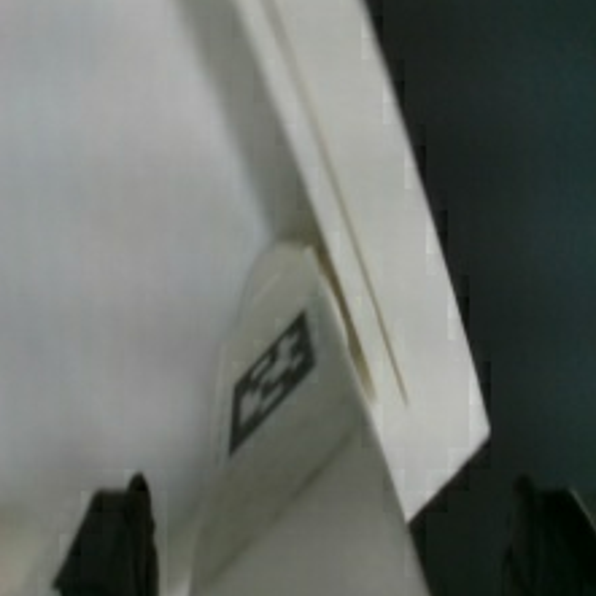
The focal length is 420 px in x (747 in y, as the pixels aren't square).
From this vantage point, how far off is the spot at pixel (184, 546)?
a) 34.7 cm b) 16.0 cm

b

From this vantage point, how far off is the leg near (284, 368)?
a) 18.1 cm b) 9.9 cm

b

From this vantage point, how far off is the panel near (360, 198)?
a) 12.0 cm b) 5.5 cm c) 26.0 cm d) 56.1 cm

a

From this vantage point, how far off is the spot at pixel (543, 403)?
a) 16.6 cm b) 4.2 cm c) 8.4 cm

a

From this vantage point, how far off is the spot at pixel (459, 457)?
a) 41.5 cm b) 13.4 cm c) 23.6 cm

b

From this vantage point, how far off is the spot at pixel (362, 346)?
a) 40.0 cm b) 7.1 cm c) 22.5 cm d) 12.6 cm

d

